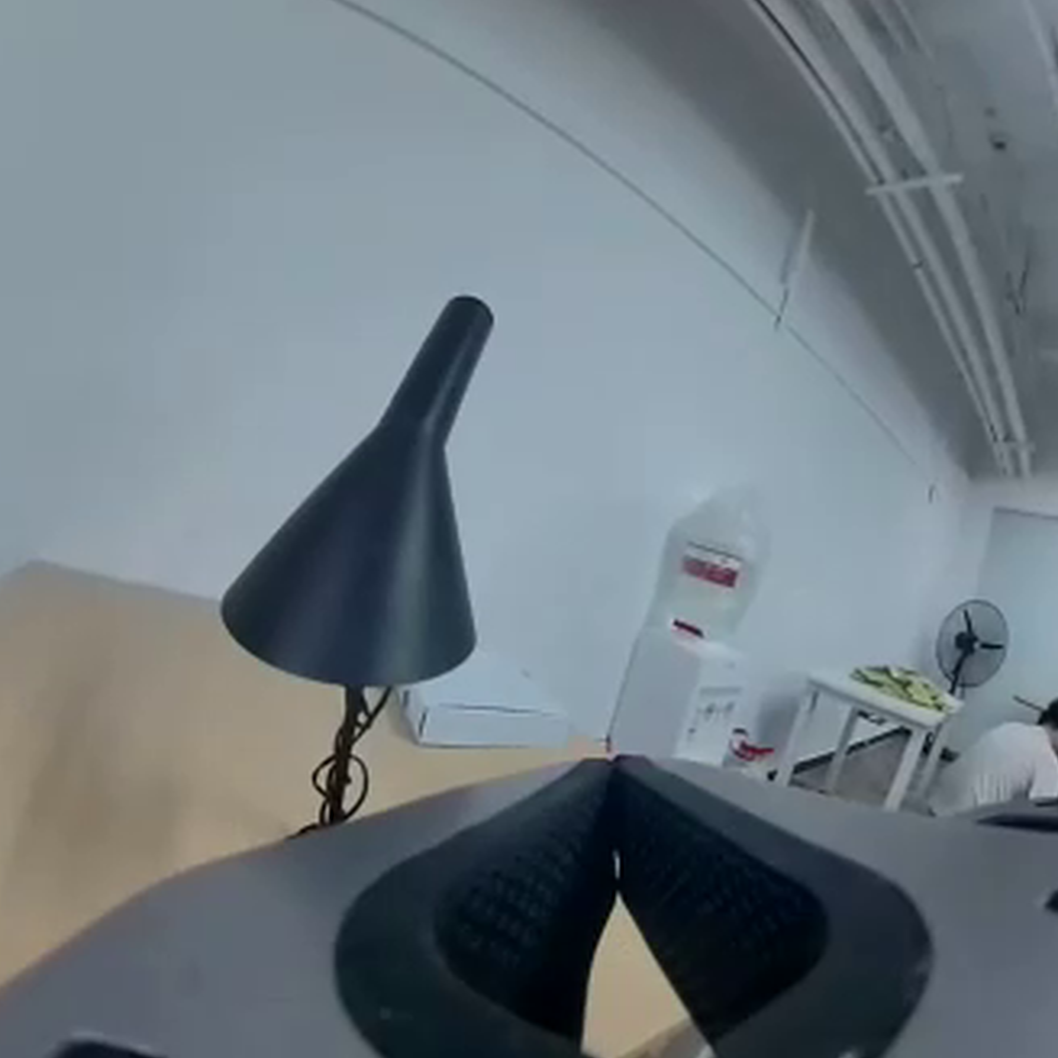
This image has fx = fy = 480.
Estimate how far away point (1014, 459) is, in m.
3.601
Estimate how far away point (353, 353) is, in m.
0.974
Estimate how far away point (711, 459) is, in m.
1.701
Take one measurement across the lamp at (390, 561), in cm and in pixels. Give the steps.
Physical span ≈ 11.4 cm
Edge pixels: (306, 501), (472, 619)
Span in pixels = √((472 − 306)² + (619 − 501)²) = 204 px
